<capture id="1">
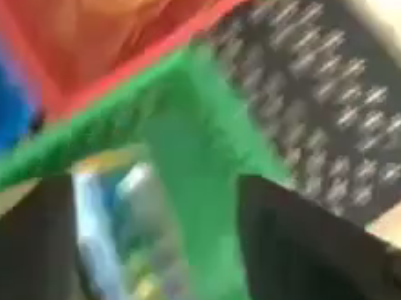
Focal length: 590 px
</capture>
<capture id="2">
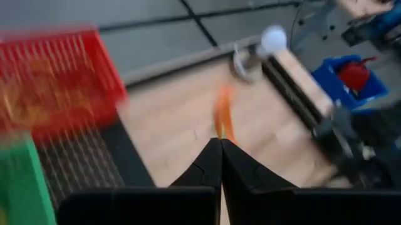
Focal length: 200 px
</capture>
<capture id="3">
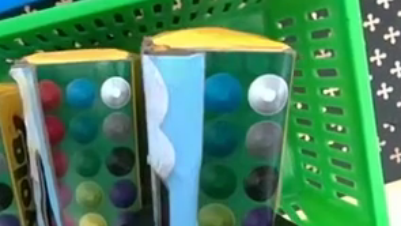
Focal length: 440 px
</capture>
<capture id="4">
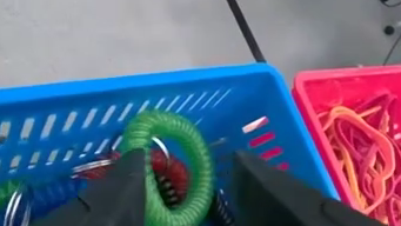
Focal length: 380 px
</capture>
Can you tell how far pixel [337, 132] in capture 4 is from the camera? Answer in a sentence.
Pixel [337, 132] in capture 4 sits about 231 mm away.
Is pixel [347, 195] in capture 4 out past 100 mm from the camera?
Yes
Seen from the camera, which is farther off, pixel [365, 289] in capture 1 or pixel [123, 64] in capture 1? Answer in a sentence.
Pixel [123, 64] in capture 1 is further.
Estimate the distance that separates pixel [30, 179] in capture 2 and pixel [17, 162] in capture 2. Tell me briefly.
Roughly 35 mm in a straight line.
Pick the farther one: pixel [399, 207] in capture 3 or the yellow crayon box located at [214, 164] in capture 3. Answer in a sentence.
Pixel [399, 207] in capture 3 is more distant.
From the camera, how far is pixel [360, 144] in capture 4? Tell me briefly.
Estimated at 249 mm.
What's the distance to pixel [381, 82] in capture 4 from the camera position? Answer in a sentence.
The camera is 240 mm from pixel [381, 82] in capture 4.
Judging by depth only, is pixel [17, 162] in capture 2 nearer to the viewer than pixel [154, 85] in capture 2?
Yes
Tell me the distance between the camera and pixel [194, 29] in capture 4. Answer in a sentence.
Pixel [194, 29] in capture 4 sits about 1773 mm away.
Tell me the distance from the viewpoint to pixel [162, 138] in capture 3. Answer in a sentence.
It's about 74 mm away.
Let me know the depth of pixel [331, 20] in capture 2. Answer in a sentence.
It's roughly 2867 mm from the lens.
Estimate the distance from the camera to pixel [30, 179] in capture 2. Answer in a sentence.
That's 168 mm.
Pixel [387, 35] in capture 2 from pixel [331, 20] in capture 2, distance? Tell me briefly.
Straight line: 867 mm.
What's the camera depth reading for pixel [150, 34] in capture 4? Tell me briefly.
Roughly 1601 mm.
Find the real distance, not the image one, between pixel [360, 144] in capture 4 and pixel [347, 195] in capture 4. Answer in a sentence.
The distance is about 99 mm.
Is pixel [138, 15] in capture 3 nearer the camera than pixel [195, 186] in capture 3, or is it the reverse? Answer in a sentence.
Pixel [195, 186] in capture 3 is closer.
